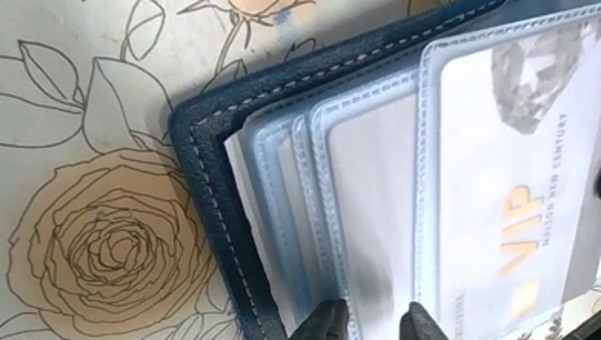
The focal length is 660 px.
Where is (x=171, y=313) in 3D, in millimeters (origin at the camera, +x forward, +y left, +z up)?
(135, 26, -29)

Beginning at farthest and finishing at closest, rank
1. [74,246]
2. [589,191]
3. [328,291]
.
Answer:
1. [589,191]
2. [328,291]
3. [74,246]

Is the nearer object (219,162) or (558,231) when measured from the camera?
(219,162)

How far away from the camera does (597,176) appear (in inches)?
6.35

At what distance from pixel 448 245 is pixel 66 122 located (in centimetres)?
8.4

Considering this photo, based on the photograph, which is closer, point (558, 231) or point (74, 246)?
point (74, 246)

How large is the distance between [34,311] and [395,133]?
0.073 m

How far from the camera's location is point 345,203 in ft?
0.430

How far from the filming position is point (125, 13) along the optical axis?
0.363ft

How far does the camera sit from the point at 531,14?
134mm

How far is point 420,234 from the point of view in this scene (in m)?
0.144

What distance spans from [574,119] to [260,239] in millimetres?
77

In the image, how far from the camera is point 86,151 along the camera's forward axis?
115 millimetres

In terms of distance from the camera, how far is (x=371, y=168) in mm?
130

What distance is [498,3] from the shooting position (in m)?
0.146

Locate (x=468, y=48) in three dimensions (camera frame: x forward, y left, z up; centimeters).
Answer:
(12.7, -3.3, 2.3)

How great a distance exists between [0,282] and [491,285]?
0.363 ft

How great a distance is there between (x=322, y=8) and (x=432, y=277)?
6.6cm

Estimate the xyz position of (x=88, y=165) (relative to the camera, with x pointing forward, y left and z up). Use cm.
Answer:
(11.6, 3.5, 0.0)

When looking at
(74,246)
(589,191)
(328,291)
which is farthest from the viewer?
(589,191)

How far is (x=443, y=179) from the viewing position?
5.49 inches
